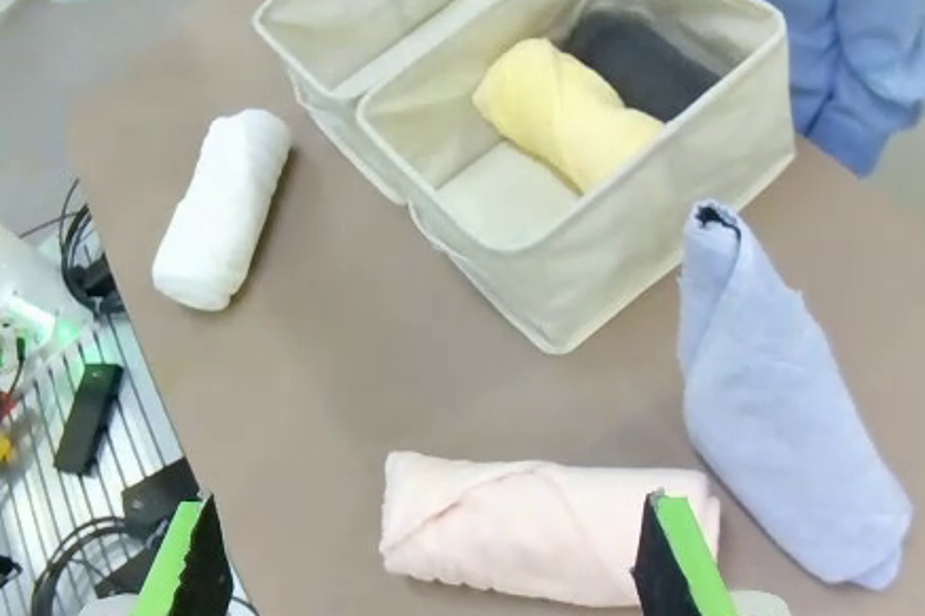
To pick up the white roll at pixel [206, 252], how wide is it across? Use meters. Answer in JSON. -> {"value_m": 0.082}
Depth-wise, the blue towel at pixel [769, 411] or the white roll at pixel [206, 252]: which comes first? Answer in JSON. -> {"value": "blue towel"}
